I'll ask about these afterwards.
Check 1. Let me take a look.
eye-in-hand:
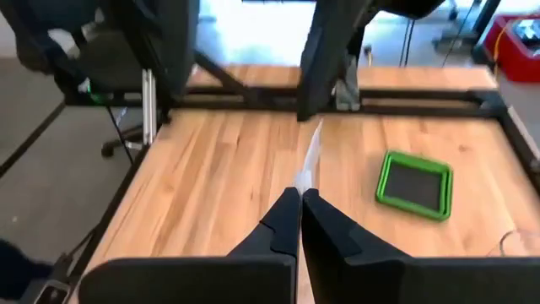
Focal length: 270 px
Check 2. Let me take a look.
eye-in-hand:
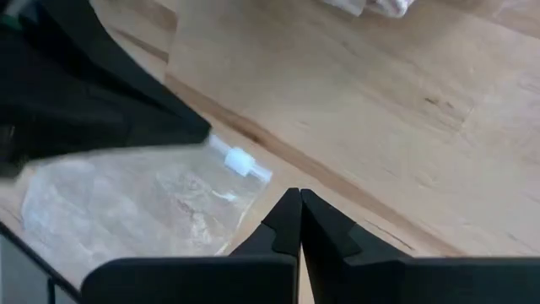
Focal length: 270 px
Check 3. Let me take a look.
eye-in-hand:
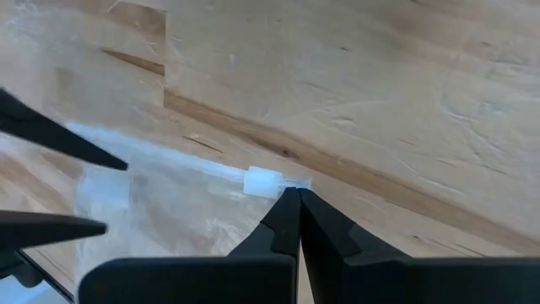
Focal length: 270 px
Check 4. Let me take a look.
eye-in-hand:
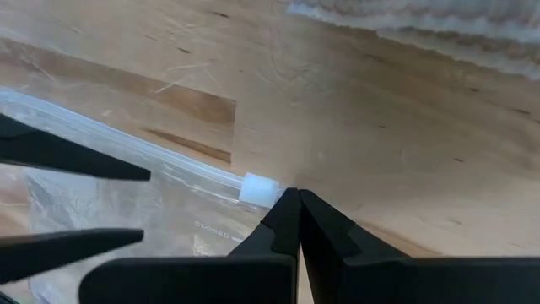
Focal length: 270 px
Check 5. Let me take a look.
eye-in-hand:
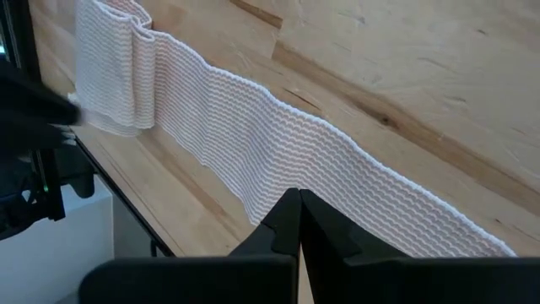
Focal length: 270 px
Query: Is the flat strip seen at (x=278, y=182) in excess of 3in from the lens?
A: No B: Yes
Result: B
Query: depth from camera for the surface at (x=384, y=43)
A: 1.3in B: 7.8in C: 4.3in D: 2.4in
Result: C
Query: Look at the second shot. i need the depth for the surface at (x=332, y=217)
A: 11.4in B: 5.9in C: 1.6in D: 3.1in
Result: D
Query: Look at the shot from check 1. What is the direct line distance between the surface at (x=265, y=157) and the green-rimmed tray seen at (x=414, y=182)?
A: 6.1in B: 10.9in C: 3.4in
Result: B
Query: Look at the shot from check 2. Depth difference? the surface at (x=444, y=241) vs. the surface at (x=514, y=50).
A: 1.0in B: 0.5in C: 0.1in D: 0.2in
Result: A
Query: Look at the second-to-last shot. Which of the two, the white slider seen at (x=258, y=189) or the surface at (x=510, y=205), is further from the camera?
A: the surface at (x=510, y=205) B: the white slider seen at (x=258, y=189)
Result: B
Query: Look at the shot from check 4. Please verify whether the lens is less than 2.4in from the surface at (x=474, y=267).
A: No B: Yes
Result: B
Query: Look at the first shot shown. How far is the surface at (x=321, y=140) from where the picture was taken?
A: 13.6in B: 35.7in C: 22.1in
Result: C
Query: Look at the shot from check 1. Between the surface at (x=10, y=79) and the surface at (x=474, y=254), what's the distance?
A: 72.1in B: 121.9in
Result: B
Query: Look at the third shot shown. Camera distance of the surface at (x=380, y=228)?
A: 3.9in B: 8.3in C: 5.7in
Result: A
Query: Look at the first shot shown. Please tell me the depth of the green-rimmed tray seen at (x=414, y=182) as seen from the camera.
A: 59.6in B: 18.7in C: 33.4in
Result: B
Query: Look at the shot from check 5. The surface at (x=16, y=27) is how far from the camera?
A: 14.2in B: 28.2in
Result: A
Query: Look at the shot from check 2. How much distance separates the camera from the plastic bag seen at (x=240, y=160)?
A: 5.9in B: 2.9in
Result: A
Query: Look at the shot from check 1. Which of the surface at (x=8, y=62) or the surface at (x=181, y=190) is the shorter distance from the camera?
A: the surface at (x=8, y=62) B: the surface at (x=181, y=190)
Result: B
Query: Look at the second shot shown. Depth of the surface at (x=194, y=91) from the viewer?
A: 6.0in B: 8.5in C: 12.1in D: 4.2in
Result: A
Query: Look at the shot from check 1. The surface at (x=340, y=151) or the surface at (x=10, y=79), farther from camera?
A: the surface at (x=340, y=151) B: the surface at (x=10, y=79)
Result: B
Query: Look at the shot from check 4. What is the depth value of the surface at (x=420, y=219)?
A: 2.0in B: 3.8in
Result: B
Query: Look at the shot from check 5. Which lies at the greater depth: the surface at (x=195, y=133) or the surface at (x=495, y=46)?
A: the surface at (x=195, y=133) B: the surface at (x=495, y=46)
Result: A
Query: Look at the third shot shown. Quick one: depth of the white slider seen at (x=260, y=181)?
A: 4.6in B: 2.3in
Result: A
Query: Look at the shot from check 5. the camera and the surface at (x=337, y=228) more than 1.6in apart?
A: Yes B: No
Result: A
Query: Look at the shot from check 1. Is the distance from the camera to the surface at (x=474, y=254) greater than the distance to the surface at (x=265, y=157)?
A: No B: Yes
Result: A
